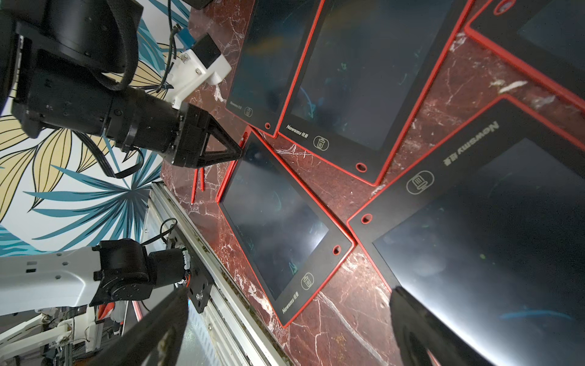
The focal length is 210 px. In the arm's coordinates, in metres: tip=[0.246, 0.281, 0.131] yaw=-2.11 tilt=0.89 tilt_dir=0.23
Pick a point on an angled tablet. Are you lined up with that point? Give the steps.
Angled tablet: pixel (295, 242)
Spot straight below the gripper: (374, 255)
Error right in the image: about -0.092 m
Error up in the image: about 0.002 m
Image right, in the arm's axes = (cos(yaw), sin(yaw)) = (cos(-2.11), sin(-2.11)) = (-0.513, -0.858)
Image up, in the arm's axes = (-sin(yaw), cos(yaw)) = (0.858, -0.513)
Move = error right * image right + error up * image up = -0.092 * (-0.513, -0.858) + 0.002 * (0.858, -0.513) = (0.049, 0.078) m
Target = tip + move = (0.246, 0.281) + (0.049, 0.078) = (0.295, 0.359) m
Distance to move = sqrt(0.049^2 + 0.078^2) = 0.092 m
Lined up (within 0.02 m)? 0.092 >= 0.02, so no
